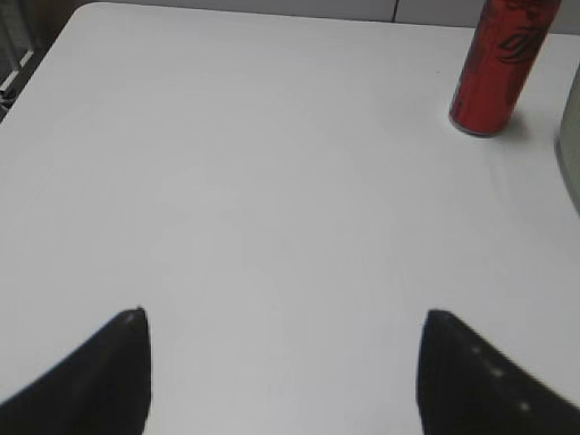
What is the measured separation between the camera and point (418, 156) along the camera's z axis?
0.53m

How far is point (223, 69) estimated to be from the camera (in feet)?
1.99

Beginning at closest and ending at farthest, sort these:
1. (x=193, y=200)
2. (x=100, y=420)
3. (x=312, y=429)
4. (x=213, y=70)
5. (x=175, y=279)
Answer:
1. (x=100, y=420)
2. (x=312, y=429)
3. (x=175, y=279)
4. (x=193, y=200)
5. (x=213, y=70)

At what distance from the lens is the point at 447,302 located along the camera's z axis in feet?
1.37

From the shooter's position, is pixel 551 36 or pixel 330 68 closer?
pixel 330 68

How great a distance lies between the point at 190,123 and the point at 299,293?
221 millimetres

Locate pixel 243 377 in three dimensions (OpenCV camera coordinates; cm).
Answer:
(-3.1, 10.5, 37.0)

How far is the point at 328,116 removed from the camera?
560 millimetres

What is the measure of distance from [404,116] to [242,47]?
0.21 meters

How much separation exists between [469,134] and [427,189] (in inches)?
3.67

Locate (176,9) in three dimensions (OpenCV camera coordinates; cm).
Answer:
(-14.1, -25.9, 68.8)

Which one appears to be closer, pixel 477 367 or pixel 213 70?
pixel 477 367

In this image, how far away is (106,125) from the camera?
1.748 ft

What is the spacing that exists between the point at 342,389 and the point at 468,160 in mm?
262

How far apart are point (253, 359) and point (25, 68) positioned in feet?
5.43

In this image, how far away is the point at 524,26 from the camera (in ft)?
1.51

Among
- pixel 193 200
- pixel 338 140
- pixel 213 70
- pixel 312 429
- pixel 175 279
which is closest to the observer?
pixel 312 429

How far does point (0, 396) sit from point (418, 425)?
263 millimetres

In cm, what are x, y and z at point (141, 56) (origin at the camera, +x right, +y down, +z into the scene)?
(-16.6, -18.0, 61.7)

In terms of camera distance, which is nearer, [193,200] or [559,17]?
[193,200]

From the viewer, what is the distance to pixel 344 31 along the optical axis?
67.2 centimetres

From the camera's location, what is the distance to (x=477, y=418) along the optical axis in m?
0.09

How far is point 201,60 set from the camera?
61.5 cm
